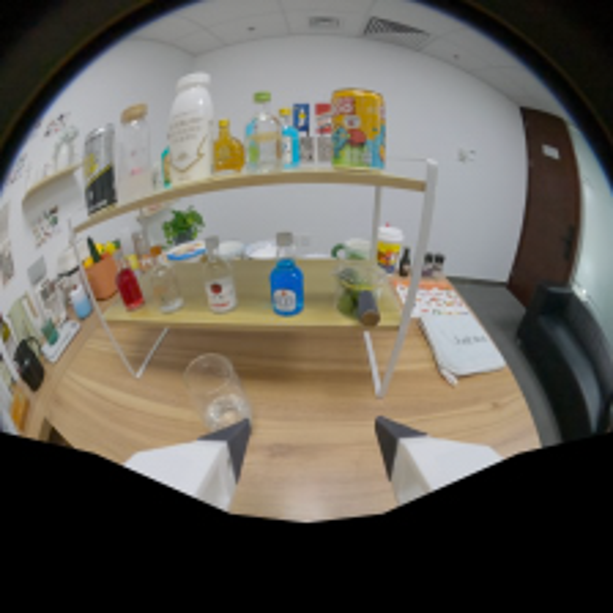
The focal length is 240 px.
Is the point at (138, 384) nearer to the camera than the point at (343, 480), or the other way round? The point at (343, 480) is closer to the camera.
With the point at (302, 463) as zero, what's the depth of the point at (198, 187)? Estimated -0.09 m.
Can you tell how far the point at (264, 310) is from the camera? About 0.31 m.
